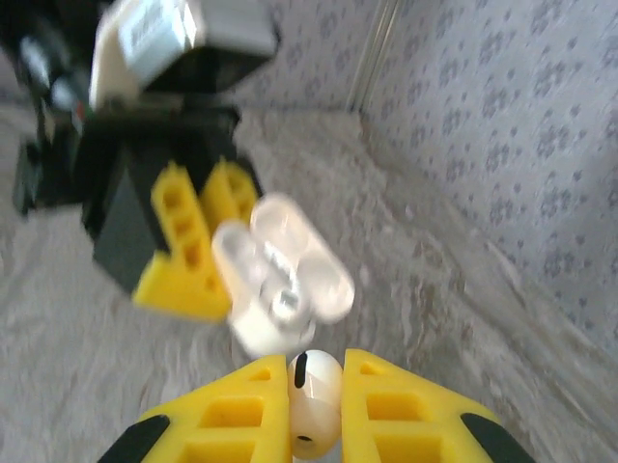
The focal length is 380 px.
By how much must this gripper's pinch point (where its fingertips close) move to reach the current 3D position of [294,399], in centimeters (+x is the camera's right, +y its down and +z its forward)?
(-0.5, 0.1, -1.3)

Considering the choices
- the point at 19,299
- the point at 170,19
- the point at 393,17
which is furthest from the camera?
the point at 393,17

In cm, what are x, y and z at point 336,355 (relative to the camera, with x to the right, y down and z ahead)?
(2.6, 12.5, 37.8)

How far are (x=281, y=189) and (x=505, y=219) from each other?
35.3cm

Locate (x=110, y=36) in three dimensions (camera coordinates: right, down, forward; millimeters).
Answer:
(-68, -66, 127)

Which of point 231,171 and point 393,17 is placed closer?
point 231,171

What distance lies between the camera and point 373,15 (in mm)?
759

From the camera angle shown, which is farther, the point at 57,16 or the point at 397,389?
the point at 57,16

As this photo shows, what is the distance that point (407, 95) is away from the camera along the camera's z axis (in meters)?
0.761

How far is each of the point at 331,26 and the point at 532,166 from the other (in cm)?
46.3

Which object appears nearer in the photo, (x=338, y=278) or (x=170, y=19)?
(x=170, y=19)

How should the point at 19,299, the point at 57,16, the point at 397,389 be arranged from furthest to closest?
the point at 19,299 → the point at 57,16 → the point at 397,389

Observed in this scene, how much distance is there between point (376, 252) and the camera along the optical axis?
20.07 inches

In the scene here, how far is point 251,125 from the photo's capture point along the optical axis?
0.685 meters

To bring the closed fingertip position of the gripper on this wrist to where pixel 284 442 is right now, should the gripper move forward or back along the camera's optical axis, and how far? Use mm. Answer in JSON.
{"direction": "back", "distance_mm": 32}

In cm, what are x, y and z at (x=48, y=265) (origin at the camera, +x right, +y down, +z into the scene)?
(-26.4, 3.5, 37.6)

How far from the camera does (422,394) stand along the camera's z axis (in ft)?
0.231

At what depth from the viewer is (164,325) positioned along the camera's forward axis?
35.8cm

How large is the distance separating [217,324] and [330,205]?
0.852 feet

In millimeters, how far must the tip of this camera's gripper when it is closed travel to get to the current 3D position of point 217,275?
64

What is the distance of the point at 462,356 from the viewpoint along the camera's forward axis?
0.414 metres

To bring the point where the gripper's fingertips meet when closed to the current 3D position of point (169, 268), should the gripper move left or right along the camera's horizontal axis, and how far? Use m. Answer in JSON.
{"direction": "left", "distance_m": 0.052}

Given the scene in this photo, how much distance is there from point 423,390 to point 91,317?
1.175ft

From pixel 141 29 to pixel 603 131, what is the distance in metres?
0.539

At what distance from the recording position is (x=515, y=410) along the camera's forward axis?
379mm

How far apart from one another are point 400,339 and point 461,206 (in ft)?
1.125

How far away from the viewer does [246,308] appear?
13.7 cm
